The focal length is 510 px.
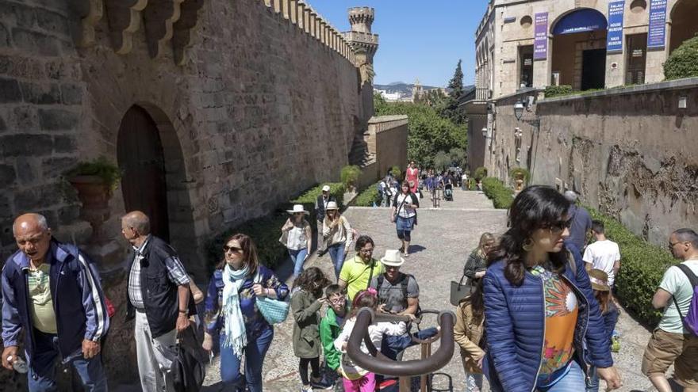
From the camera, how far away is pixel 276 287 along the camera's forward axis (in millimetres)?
3891

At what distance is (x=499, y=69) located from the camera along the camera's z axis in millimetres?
27359

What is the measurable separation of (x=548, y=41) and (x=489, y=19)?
6115 millimetres

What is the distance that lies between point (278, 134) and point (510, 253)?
9864 millimetres

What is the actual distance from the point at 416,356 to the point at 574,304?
322 centimetres

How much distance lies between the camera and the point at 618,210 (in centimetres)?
936

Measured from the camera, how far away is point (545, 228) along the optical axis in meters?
2.30

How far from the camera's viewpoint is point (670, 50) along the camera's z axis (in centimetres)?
2253

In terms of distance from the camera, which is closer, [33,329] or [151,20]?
[33,329]

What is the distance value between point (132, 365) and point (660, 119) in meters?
7.79

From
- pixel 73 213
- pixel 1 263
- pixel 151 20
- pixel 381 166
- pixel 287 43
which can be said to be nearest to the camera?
pixel 1 263

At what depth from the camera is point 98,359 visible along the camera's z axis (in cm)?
362

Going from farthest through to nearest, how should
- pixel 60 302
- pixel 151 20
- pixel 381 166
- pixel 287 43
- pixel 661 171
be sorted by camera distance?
1. pixel 381 166
2. pixel 287 43
3. pixel 661 171
4. pixel 151 20
5. pixel 60 302

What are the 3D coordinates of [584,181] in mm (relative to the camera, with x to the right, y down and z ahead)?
(5308, -322, 11594)

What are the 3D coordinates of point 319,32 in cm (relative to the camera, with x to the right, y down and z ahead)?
(-99, -547, 1712)

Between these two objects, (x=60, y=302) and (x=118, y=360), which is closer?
(x=60, y=302)

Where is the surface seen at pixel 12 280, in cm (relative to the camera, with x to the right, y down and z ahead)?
(-217, 55, 331)

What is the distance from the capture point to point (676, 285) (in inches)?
149

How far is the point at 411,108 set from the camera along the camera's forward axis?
6059cm

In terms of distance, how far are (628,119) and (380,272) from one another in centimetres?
652

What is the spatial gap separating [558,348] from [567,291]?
0.27 meters

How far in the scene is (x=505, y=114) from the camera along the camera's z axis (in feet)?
77.2

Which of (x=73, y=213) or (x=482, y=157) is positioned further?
(x=482, y=157)
